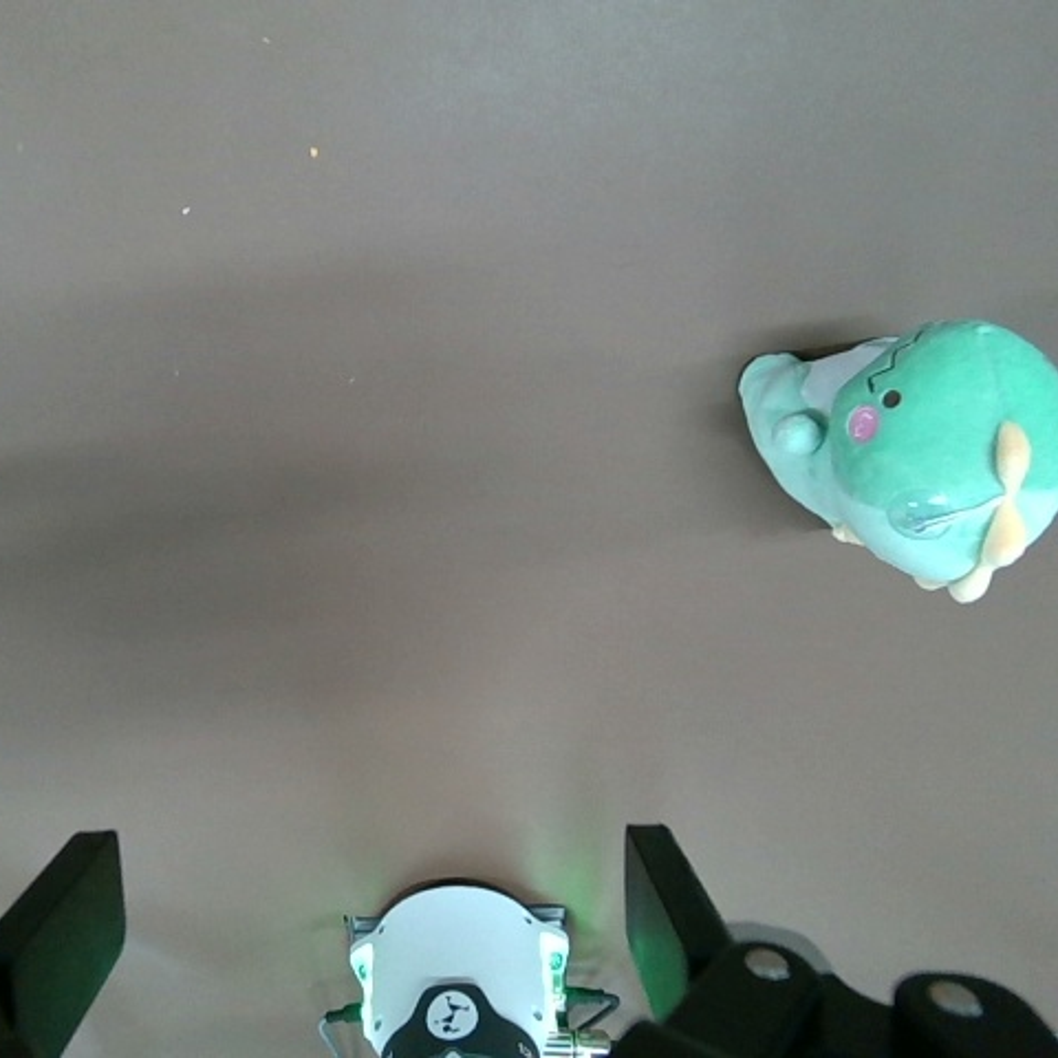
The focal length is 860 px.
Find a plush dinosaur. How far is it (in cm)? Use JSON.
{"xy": [926, 441], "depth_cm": 37.4}
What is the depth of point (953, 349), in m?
0.371
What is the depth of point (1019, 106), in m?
0.466
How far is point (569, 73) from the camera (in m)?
0.464
